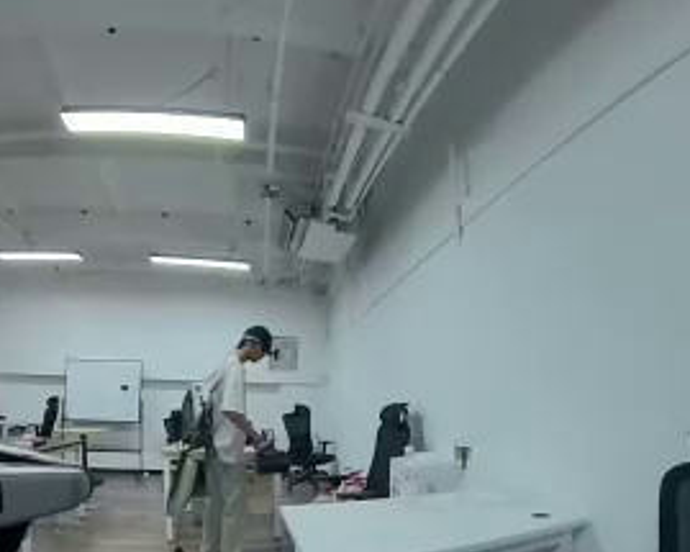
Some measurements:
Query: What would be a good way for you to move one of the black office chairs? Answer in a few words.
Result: Push it gently by the backrest.
Query: quick q: point column 55, row 335 under 7 meters from the cam?
Result: Yes.
Query: Work out which of point column 675, row 245 and point column 406, row 121 is closer to the camera.
Result: Depth-wise, of point column 675, row 245 and point column 406, row 121, the nearer is point column 675, row 245.
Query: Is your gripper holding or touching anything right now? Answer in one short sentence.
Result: No, I can't see anything being held or touched by my gripper.
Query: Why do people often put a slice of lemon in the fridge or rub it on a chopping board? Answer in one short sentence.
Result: Lemon helps to freshen things up and reduce unpleasant smells.
Query: Please report the distance between the lens and the table at column 411, row 535.
Result: In camera coordinates, the table at column 411, row 535 has a depth of 0.89 meters.
Query: Which is nearer in depth, point column 298, row 240 or point column 401, row 370?
Result: In the depth comparison of point column 298, row 240 and point column 401, row 370, the closer one is point column 401, row 370.
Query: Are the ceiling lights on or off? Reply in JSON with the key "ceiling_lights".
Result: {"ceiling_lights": "on"}
